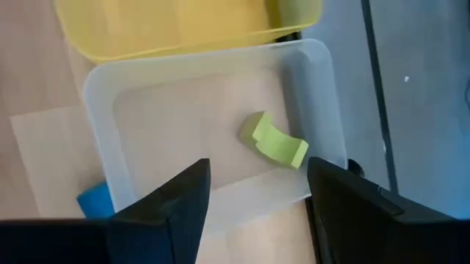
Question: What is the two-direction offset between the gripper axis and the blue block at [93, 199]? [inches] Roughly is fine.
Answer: left: 5 / down: 2

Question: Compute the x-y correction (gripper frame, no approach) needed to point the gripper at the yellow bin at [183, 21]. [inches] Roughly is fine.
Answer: left: 2 / up: 3

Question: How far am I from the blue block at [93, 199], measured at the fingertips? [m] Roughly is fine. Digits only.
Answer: 0.14

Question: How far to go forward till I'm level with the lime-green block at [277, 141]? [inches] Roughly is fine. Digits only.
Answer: 5

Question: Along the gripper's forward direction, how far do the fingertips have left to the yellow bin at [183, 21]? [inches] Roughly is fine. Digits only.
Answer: 6

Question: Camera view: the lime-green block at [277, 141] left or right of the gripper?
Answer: right

